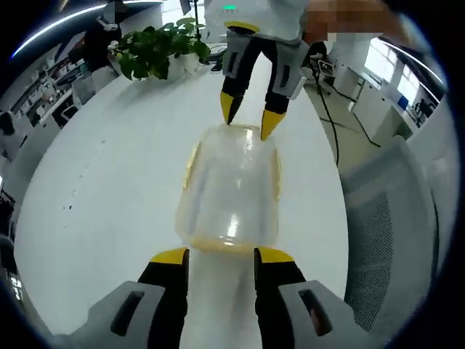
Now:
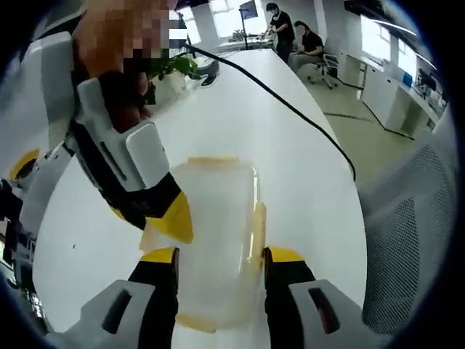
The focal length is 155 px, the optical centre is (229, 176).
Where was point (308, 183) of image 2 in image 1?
[302, 161]
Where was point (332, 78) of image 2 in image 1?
[327, 86]
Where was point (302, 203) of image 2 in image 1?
[298, 173]
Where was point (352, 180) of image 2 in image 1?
[335, 166]
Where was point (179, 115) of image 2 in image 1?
[191, 93]
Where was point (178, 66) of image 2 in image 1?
[195, 48]
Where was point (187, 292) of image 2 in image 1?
[205, 240]
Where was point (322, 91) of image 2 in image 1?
[315, 95]
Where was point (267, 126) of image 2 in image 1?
hidden
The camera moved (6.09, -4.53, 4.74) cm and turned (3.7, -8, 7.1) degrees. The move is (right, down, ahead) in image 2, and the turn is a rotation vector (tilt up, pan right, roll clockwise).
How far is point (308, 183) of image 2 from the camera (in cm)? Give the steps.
Match in image 1: (302, 161)
Lens distortion: too large to triangulate
Depth by eye: about 22.0 cm
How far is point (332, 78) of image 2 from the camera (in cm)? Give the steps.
Match in image 1: (327, 86)
Lens distortion: too large to triangulate
Depth by eye: about 226.0 cm
